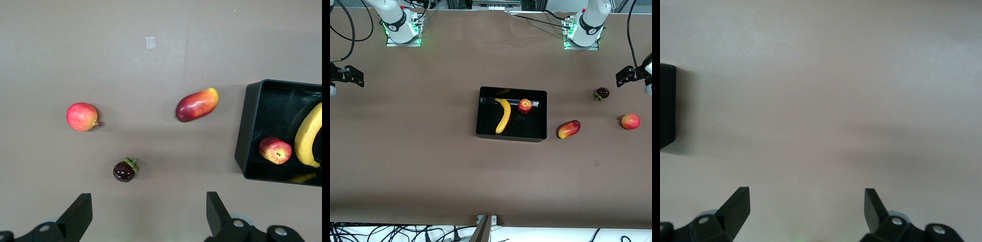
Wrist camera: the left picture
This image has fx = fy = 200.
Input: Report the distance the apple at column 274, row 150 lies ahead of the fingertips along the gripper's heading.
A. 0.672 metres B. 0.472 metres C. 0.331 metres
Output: C. 0.331 metres
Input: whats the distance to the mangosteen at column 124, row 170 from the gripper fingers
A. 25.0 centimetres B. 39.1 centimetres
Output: B. 39.1 centimetres
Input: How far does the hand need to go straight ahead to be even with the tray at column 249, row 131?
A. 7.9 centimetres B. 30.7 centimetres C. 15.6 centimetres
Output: B. 30.7 centimetres
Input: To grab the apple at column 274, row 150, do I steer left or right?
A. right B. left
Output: A. right
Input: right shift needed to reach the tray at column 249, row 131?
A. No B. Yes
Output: B. Yes
